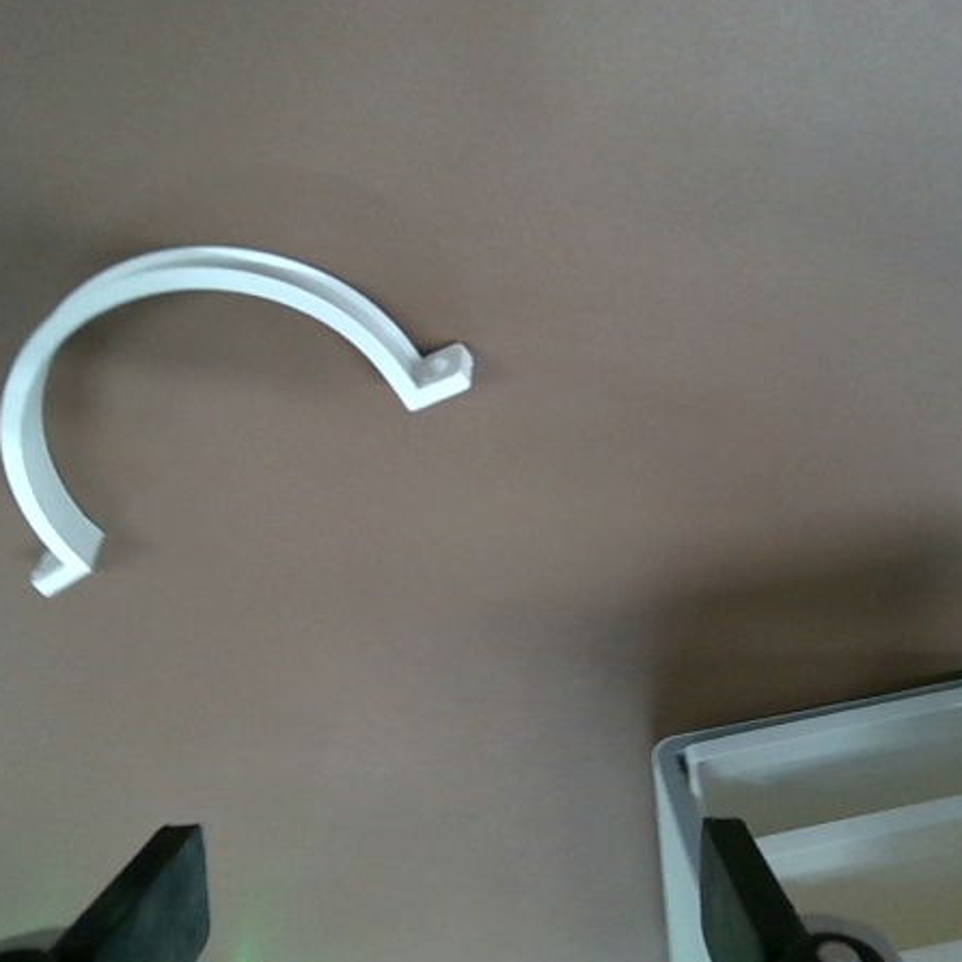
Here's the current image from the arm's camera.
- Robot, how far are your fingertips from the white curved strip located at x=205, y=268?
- approx. 210mm
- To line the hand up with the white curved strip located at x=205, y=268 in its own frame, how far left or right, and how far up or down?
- 93mm to the left and 137mm up
